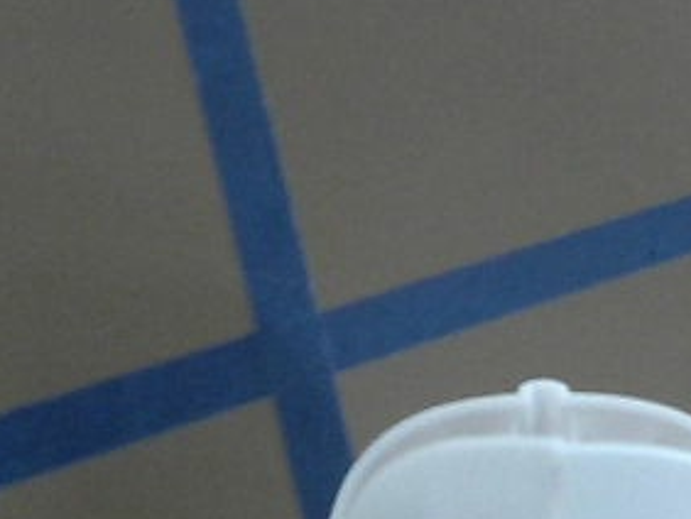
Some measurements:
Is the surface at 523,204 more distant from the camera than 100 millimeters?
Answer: yes
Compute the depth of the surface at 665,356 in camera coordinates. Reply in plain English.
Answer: Along the camera's viewing axis, the surface at 665,356 is 198 millimeters out.
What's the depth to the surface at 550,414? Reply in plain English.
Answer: Looking through the camera, the surface at 550,414 is about 132 millimeters away.
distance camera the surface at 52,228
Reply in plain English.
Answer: The range from the camera to the surface at 52,228 is 172 millimeters.
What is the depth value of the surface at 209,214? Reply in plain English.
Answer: The surface at 209,214 appears at a camera distance of 178 millimeters.
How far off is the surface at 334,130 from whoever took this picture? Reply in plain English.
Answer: The range from the camera to the surface at 334,130 is 184 millimeters.
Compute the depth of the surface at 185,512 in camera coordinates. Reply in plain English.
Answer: The camera is separated from the surface at 185,512 by 175 millimeters.
